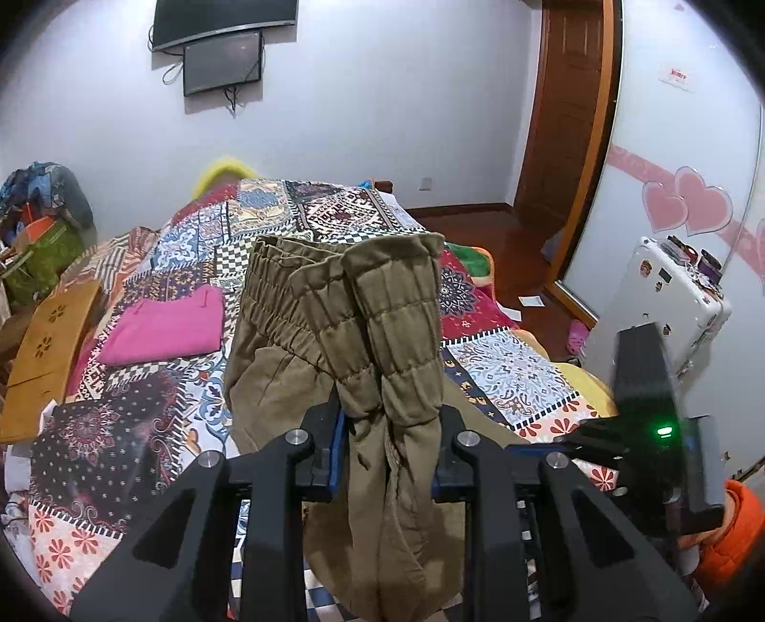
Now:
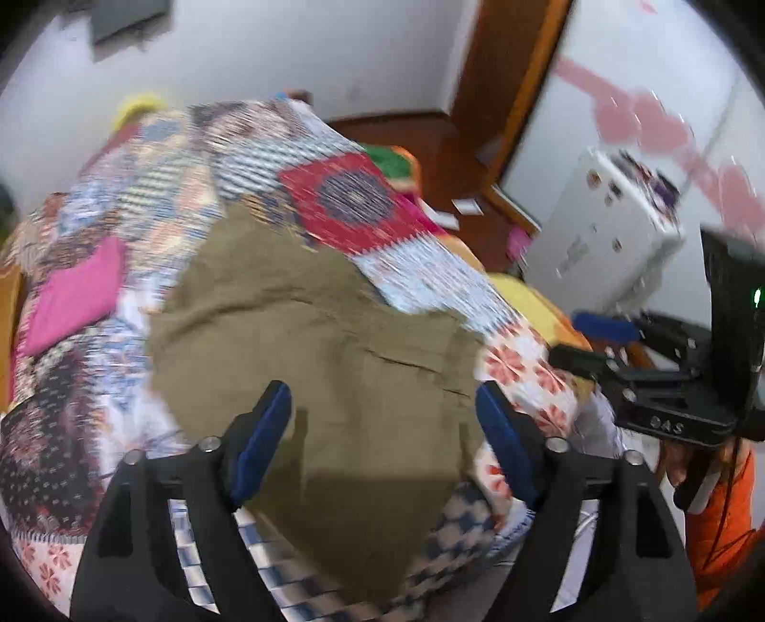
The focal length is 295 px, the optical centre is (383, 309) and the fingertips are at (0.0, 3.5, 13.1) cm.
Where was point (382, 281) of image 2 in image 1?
[468, 363]
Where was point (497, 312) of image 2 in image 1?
[561, 393]
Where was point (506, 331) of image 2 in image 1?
[568, 407]
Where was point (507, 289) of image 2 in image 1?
[570, 374]
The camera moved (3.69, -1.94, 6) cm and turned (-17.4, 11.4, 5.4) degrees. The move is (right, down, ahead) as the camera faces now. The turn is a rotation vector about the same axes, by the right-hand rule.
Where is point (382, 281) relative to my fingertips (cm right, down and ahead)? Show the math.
Same point in image 1: (468, 363)
Lens distortion: too large to triangulate
Depth by eye ≈ 31.9 cm
Right of the camera = (x − centre x) × depth / focal length = (382 − 383) × 31.9 / 295 = -0.1 cm
Down from the camera = (y − centre y) × depth / focal length = (281 − 309) × 31.9 / 295 = -3.0 cm
Offset = (right, down, depth) − fingertips = (-0.1, -3.0, 31.9) − (0.0, 3.5, 13.1) = (-0.1, -6.5, 18.8) cm
If I closed now, would that point be between the fingertips? no
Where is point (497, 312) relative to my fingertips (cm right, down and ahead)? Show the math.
Same point in image 1: (561, 393)
Lens distortion: too large to triangulate
Depth by eye ≈ 30.1 cm
Right of the camera ≈ 12.2 cm
Down from the camera ≈ 0.4 cm
Offset = (right, down, depth) − fingertips = (12.2, 0.4, 30.1) − (0.0, 3.5, 13.1) = (12.2, -3.1, 17.0) cm
If I closed now, would that point be between the fingertips? no
